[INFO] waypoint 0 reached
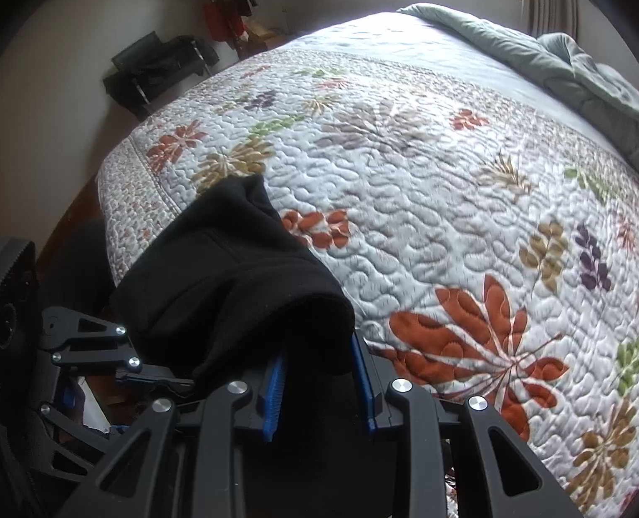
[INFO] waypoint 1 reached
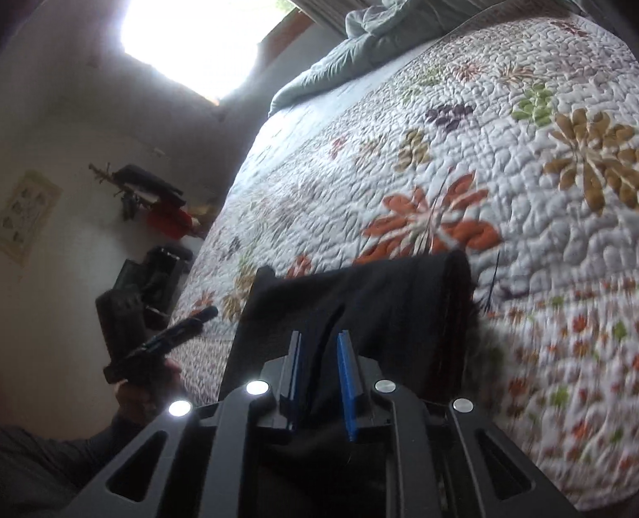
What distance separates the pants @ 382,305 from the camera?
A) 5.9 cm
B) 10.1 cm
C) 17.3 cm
C
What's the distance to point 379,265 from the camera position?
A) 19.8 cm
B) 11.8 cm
A
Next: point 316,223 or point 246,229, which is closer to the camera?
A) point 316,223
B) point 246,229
A
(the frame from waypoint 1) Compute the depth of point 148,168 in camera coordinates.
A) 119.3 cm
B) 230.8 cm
B
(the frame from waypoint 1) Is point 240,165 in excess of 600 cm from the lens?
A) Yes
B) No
B
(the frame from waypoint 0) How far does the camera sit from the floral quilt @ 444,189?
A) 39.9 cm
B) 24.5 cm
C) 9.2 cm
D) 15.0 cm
B
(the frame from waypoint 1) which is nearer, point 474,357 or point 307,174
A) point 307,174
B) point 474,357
B
